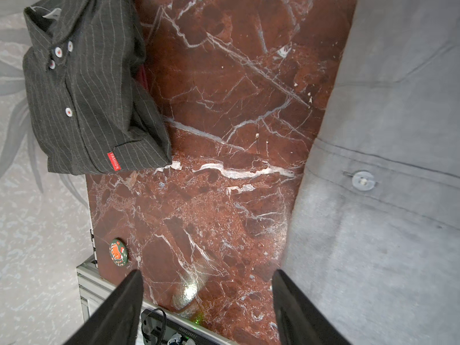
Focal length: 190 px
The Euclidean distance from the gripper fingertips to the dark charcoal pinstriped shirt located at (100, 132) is two hundred thirty-eight millimetres.
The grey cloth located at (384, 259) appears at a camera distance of one hundred twenty-three millimetres.
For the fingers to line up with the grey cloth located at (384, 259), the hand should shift one hundred thirteen millimetres to the right.
